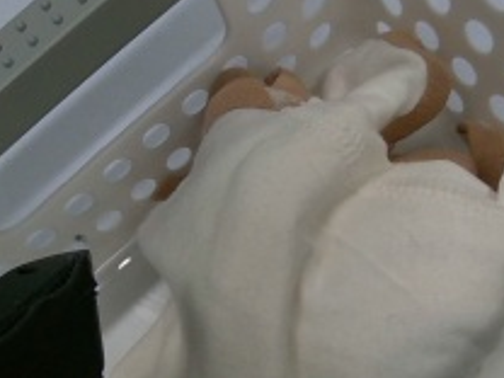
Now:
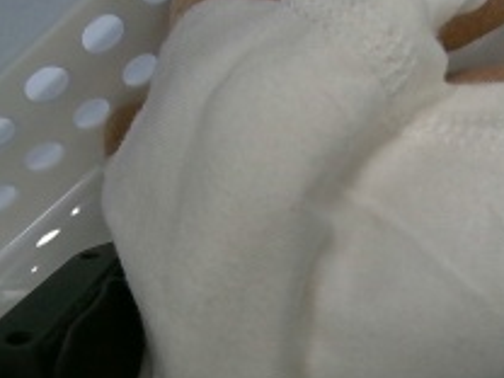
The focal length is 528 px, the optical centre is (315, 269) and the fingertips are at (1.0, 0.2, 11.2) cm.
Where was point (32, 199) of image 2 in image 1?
[97, 253]
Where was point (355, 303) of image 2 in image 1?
[325, 293]
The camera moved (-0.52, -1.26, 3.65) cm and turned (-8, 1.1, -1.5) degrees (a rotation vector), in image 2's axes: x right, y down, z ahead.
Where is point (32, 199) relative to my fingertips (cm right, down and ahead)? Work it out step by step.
Same point in image 1: (97, 253)
Lens distortion: small
With the camera's turn undone = (97, 253) rotated by (8, -1.1, 1.5) degrees = (83, 172)
Shift in x = 83 − 32 = 51 px
Pixels from centre = 83 − 315 = -232 px
Depth = (focal length × move right − pixels from centre × move ahead) / shift = (528 × (-0.52) − (-232) × 3.65) / 51 = (-274.56 − (-846.8)) / 51 = 572.24 / 51 = 11.2 cm
Right of the camera = (x − centre x) × depth / focal length = (32 − 315) × 11.2 / 528 = -6.0 cm
Down from the camera = (y − centre y) × depth / focal length = (199 − 269) × 11.2 / 528 = -1.5 cm
From the fingertips = (right, down, depth) − fingertips = (-6.0, -1.5, 11.2) − (1.0, 0.2, 11.2) = (-7.0, -1.7, 0.0) cm
Between the fingers? no
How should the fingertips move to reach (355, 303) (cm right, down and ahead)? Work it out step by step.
Same point in image 1: (325, 293)
Lens distortion: small
With the camera's turn undone = (325, 293) rotated by (8, -1.1, 1.5) degrees = (315, 219)
Shift in y = 219 − 303 = -84 px
Pixels from centre = 219 − 269 = -50 px
Depth = (focal length × move down − pixels from centre × move ahead) / shift = (528 × (-1.26) − (-50) × 3.65) / (-84) = (-665.28 − (-182.5)) / (-84) = -482.78 / (-84) = 5.7 cm
Right of the camera = (x − centre x) × depth / focal length = (355 − 315) × 5.7 / 528 = 0.4 cm
Down from the camera = (y − centre y) × depth / focal length = (303 − 269) × 5.7 / 528 = 0.4 cm
From the fingertips = (right, down, depth) − fingertips = (0.4, 0.4, 5.7) − (1.0, 0.2, 11.2) = (-0.6, 0.2, -5.5) cm
Between the fingers? no
